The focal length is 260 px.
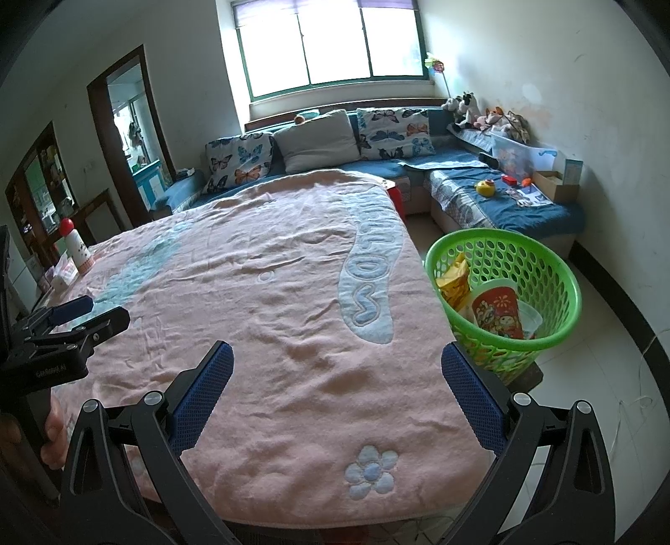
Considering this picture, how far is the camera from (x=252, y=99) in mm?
2329

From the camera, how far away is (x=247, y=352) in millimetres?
261

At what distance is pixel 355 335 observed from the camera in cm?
26.3

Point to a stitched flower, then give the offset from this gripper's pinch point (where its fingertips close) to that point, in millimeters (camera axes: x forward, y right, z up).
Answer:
[371, 470], offset (26, 25, -118)

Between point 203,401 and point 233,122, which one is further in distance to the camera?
point 233,122

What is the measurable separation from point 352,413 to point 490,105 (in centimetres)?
232.7

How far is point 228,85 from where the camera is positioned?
1.649 metres

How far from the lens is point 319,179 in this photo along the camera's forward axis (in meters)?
0.624

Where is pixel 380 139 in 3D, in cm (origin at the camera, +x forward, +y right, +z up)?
(182.1, 34.0, 101.7)

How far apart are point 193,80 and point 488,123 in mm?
2482

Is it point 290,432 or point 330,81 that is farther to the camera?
point 330,81

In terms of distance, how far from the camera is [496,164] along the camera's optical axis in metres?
1.374

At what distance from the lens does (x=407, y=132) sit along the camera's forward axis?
179.9 cm

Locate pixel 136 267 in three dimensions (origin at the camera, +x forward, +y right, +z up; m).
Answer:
(0.475, -0.473, 0.006)

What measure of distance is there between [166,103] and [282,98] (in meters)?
1.222

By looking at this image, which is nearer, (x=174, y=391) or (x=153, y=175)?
(x=174, y=391)

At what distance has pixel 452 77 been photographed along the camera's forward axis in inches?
72.41

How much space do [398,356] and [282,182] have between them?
0.548 meters
